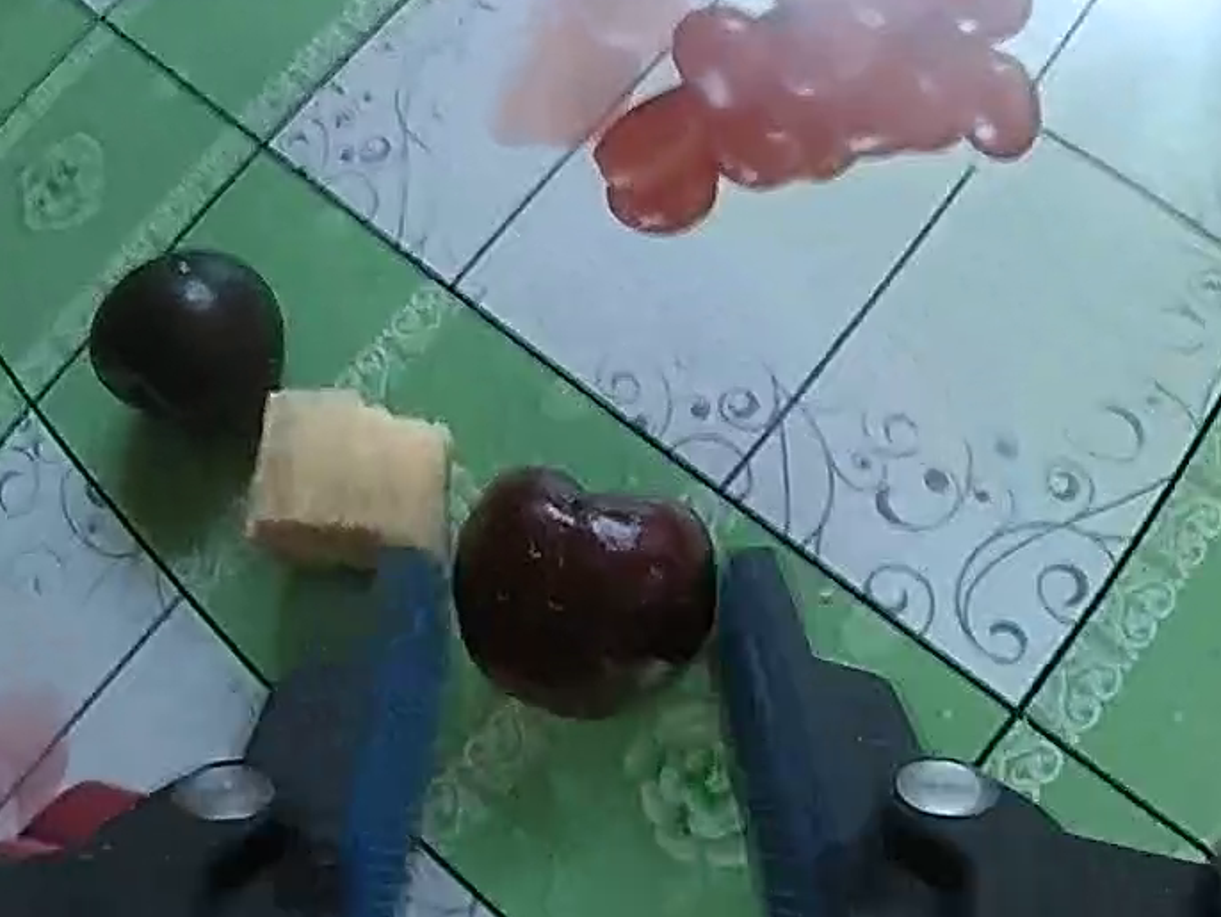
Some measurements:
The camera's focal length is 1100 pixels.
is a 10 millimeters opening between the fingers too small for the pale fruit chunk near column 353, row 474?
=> Yes.
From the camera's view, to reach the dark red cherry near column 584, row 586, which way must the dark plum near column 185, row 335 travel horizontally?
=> right
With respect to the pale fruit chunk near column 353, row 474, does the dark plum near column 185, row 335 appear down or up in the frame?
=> up
